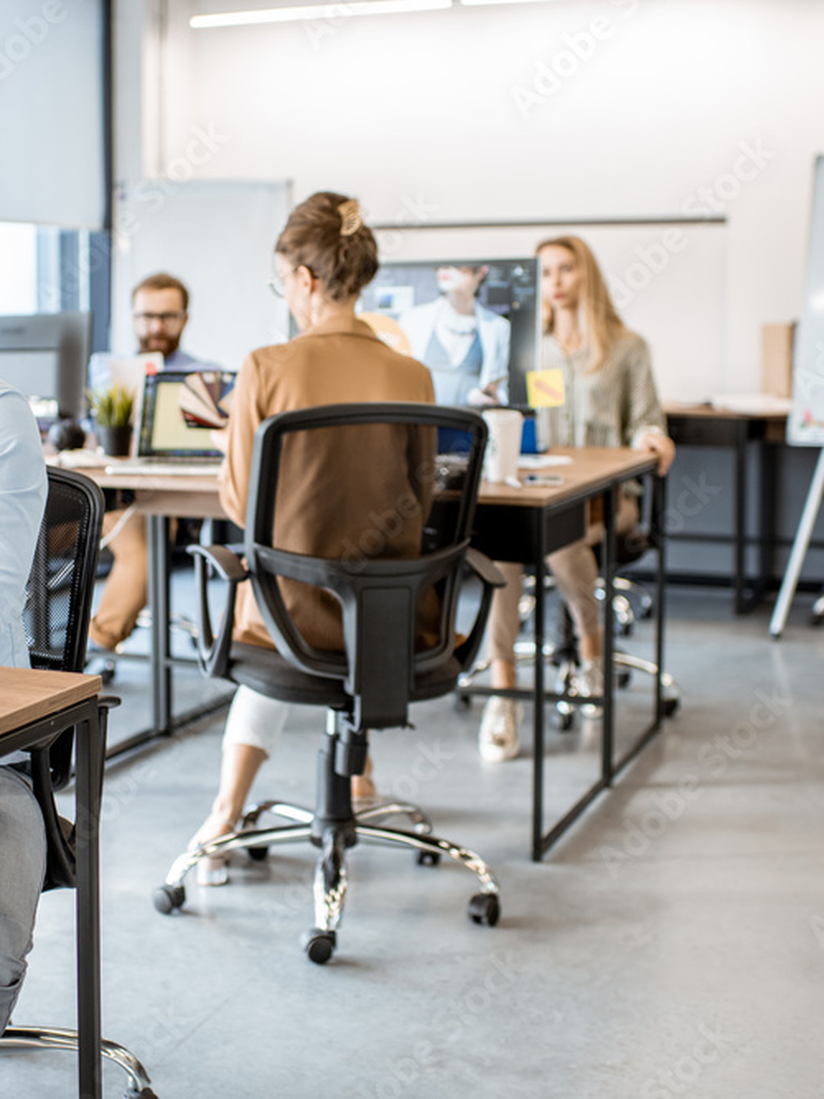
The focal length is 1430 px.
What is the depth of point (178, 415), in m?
3.752
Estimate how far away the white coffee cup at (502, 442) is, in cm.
306.2
